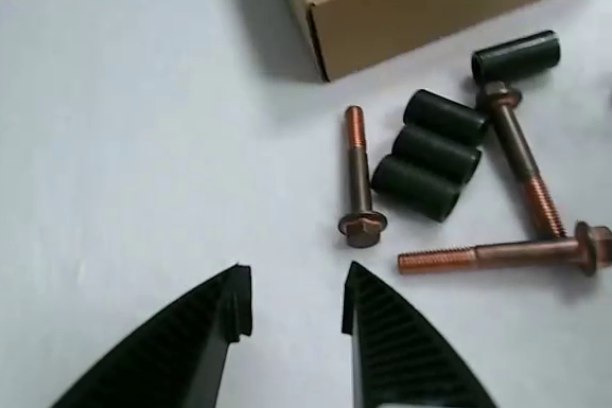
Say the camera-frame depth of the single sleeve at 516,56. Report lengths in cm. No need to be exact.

about 22 cm

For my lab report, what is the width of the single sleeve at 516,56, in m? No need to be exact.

about 0.02 m

